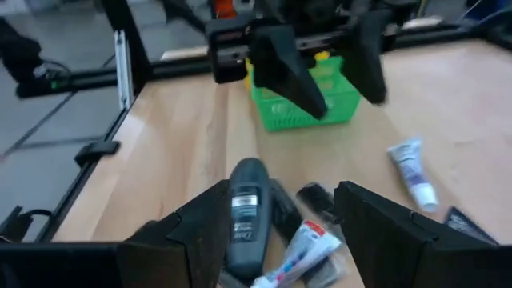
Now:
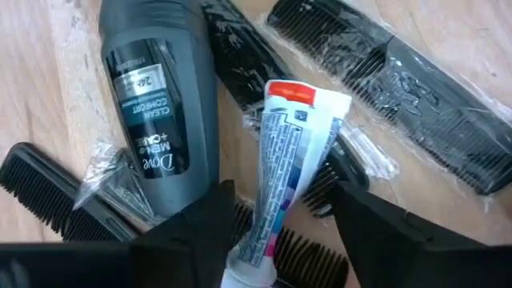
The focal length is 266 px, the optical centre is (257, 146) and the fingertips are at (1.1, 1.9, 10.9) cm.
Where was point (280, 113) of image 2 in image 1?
[305, 230]
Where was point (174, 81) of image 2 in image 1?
[259, 203]
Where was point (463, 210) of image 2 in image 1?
out of view
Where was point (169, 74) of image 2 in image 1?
[257, 200]
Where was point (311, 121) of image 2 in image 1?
[318, 240]
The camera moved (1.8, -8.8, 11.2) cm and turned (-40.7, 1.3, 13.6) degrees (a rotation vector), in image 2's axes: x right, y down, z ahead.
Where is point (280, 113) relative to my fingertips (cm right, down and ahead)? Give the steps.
Same point in image 1: (305, 230)
Lens distortion: small
With the camera's turn undone = (305, 230) rotated by (40.7, -1.3, -13.6) degrees = (296, 20)
Parallax in y = 20 − 113 = -93 px
Pixels from centre = 20 − 146 = -126 px
Depth = (focal length × move down − pixels from centre × move ahead) / parallax = (266 × (-8.8) − (-126) × 11.2) / (-93) = (-2340.8 − (-1411.2)) / (-93) = -929.6 / (-93) = 10.0 cm
Right of the camera = (x − centre x) × depth / focal length = (280 − 257) × 10.0 / 266 = 0.9 cm
Down from the camera = (y − centre y) × depth / focal length = (113 − 146) × 10.0 / 266 = -1.2 cm
Offset = (right, down, depth) − fingertips = (0.9, -1.2, 10.0) − (1.1, 1.9, 10.9) = (-0.2, -3.1, -0.9) cm
Is that point where the fingertips would close? no
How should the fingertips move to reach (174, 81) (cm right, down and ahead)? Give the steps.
Same point in image 1: (259, 203)
Lens distortion: small
With the camera's turn undone = (259, 203) rotated by (40.7, -1.3, -13.6) degrees = (242, 1)
Parallax in y = 1 − 81 = -80 px
Pixels from centre = 1 − 146 = -145 px
Depth = (focal length × move down − pixels from centre × move ahead) / parallax = (266 × (-8.8) − (-145) × 11.2) / (-80) = (-2340.8 − (-1624)) / (-80) = -716.8 / (-80) = 9.0 cm
Right of the camera = (x − centre x) × depth / focal length = (174 − 257) × 9.0 / 266 = -2.8 cm
Down from the camera = (y − centre y) × depth / focal length = (81 − 146) × 9.0 / 266 = -2.2 cm
Offset = (right, down, depth) − fingertips = (-2.8, -2.2, 9.0) − (1.1, 1.9, 10.9) = (-3.9, -4.1, -1.9) cm
Is that point where the fingertips would close? no
